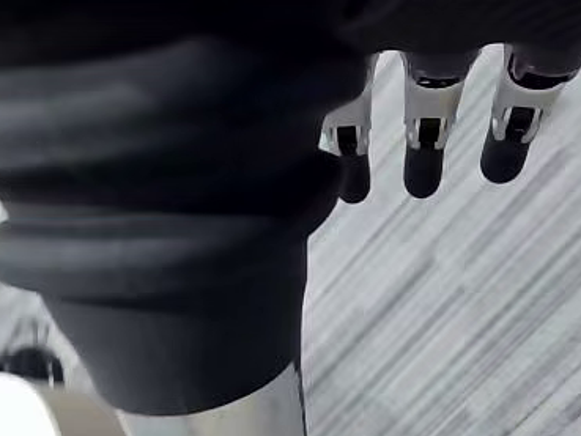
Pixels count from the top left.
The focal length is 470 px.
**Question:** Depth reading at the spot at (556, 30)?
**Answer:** Roughly 0.077 meters from the viewpoint.

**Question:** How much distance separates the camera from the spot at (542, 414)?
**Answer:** About 0.515 meters from the camera.

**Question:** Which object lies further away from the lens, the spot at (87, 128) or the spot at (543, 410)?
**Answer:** Probably the spot at (543, 410).

